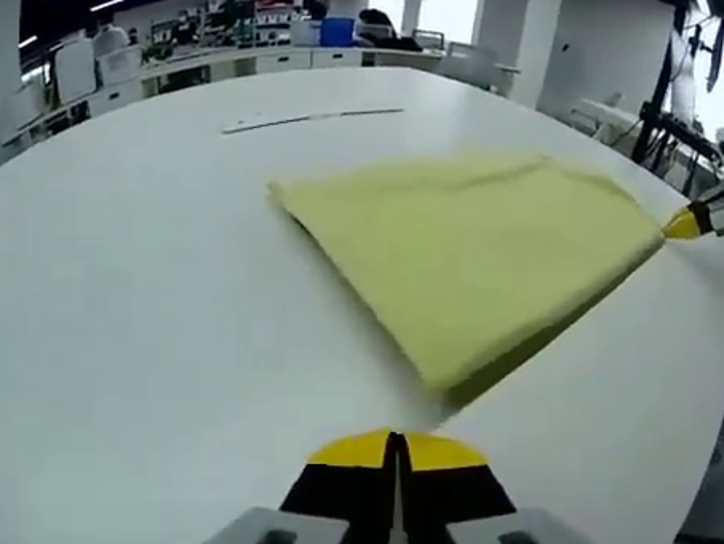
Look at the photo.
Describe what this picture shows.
A wrist camera view of a yellow cloth spread on a large white table, with one gripper at the bottom, another yellow-tipped gripper at the cloth's right corner, and a cluttered room behind.
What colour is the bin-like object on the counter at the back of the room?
Blue
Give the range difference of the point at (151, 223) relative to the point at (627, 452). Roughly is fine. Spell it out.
Five inches
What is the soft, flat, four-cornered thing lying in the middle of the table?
A piece of cloth
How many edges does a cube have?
Twelve
